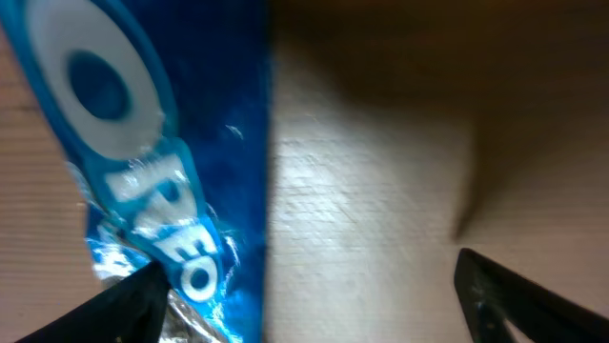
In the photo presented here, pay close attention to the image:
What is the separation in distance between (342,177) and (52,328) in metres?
0.07

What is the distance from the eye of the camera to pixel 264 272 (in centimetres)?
11.1

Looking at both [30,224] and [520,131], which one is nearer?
[520,131]

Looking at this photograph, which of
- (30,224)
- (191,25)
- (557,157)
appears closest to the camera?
(191,25)

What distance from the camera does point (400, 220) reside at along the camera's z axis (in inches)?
3.99

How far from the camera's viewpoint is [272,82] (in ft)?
0.27

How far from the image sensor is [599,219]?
9.6cm

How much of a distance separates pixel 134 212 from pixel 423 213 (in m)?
0.08

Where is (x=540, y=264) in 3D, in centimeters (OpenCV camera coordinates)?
(8.2, 3.2, 10.7)

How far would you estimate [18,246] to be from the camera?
0.12 m

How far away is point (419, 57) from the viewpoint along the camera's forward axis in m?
0.07

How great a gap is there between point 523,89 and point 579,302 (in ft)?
0.30

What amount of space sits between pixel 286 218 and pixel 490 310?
0.06 metres

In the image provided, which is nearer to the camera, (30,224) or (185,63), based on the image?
(185,63)

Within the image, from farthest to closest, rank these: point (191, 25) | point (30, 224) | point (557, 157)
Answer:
point (30, 224) > point (557, 157) > point (191, 25)

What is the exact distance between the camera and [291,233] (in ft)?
0.35

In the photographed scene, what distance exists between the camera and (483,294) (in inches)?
3.02

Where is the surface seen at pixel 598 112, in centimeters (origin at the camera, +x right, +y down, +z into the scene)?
(7.5, -1.5, 7.9)

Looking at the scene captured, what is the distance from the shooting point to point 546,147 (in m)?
0.09

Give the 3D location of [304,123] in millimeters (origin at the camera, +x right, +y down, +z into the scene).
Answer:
(0, -13, 86)

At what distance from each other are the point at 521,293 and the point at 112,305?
0.09 metres

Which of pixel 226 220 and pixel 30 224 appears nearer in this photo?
pixel 226 220
